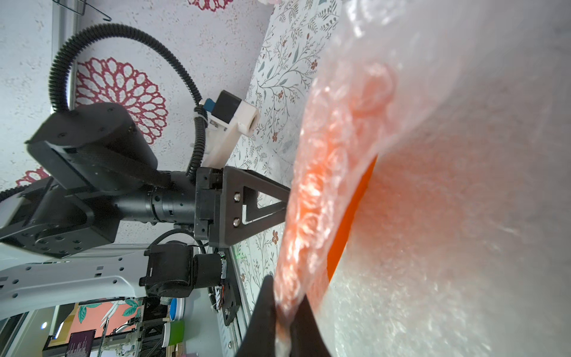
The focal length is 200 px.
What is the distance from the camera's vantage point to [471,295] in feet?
0.402

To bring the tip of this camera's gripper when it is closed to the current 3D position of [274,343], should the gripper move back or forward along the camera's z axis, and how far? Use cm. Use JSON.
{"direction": "back", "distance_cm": 3.4}

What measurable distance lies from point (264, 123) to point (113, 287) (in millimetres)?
365

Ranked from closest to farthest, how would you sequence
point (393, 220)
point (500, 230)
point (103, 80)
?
1. point (500, 230)
2. point (393, 220)
3. point (103, 80)

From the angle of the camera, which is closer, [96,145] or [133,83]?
[96,145]

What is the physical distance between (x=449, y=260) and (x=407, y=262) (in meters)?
0.028

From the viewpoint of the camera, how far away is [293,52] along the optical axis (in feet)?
1.189

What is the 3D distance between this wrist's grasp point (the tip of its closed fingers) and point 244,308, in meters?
0.313

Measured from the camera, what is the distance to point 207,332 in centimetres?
49.2

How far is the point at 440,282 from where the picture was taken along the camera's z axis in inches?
5.35

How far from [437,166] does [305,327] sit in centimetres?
14.5

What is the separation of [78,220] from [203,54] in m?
0.481

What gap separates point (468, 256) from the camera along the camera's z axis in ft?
0.415

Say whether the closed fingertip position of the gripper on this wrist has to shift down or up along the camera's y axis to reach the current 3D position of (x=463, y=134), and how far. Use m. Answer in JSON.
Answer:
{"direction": "up", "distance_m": 0.077}

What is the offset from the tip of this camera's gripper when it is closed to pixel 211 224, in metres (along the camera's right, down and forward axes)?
(-0.061, -0.012, 0.072)

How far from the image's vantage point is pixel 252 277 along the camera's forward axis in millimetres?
346

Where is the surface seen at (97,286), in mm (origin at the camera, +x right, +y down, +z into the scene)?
(-284, 159, 305)

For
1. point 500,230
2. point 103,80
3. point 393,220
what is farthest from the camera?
point 103,80

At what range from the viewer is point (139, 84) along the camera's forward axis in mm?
502

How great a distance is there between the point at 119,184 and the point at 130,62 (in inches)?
17.98

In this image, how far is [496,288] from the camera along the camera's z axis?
11.5 centimetres

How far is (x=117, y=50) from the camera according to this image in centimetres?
45.8

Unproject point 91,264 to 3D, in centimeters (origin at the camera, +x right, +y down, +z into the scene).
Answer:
(-29.9, 12.9, 31.1)

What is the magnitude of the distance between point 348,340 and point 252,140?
0.366 m

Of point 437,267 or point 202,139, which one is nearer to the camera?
point 437,267

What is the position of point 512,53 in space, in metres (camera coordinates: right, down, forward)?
(0.145, -0.072, 0.125)

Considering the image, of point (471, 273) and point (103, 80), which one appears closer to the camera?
point (471, 273)
